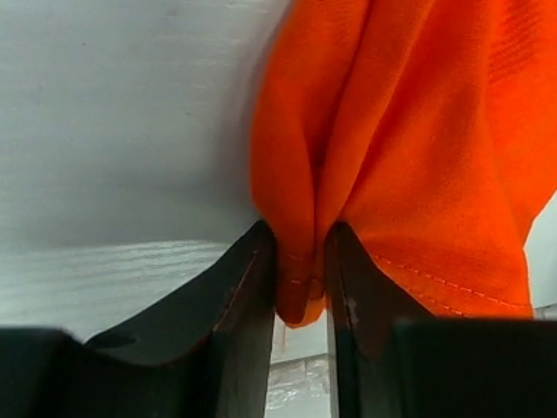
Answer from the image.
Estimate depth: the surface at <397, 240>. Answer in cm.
Looks like 14.7 centimetres.
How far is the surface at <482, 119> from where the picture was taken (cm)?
13.7 centimetres.
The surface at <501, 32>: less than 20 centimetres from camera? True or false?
True
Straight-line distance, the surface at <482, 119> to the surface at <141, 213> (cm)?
Roughly 8.6 centimetres.
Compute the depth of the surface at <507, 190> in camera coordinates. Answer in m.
About 0.166 metres.
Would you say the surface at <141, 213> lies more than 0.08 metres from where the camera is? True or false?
True
